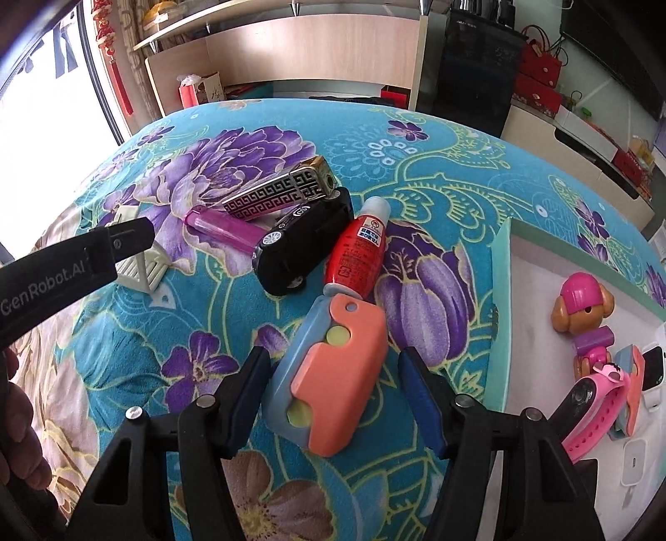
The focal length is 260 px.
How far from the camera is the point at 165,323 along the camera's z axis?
0.411ft

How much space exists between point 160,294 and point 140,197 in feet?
0.435

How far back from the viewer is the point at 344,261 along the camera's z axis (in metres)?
0.129

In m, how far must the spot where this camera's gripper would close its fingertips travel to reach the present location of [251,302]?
0.053

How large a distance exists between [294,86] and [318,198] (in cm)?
162.8

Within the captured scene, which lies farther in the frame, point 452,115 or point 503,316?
point 452,115

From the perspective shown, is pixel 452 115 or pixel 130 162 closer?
pixel 130 162

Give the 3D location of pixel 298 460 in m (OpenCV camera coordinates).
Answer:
(-0.015, 0.077, 0.093)

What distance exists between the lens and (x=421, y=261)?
150mm

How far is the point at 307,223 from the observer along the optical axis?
13.0cm

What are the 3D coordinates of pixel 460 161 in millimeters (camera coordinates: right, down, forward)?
(122, -118, 199)

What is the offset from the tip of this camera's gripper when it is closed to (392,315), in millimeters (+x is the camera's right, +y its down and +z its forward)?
(31, -21, 3)

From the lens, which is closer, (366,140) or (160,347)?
(160,347)

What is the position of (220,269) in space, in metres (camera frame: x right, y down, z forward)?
(-0.068, -0.011, 0.146)

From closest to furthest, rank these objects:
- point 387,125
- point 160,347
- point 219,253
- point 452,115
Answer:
point 160,347, point 219,253, point 387,125, point 452,115

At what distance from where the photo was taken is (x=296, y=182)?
131 mm

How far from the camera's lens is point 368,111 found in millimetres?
249

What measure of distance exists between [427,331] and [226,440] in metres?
0.107

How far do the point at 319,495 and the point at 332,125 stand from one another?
11.84 inches

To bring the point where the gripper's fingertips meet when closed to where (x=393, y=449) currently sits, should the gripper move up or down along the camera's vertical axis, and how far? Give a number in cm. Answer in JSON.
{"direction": "down", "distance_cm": 3.6}

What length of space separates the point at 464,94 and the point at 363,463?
4.025 feet

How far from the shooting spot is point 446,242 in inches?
6.17

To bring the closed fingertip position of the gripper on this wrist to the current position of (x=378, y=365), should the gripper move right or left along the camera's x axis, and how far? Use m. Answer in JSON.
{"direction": "right", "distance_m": 0.019}

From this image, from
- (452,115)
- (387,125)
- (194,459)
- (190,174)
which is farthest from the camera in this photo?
(452,115)

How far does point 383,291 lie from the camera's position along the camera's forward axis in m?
0.140

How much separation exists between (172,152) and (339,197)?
247 mm

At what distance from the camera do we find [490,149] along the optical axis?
0.704 ft
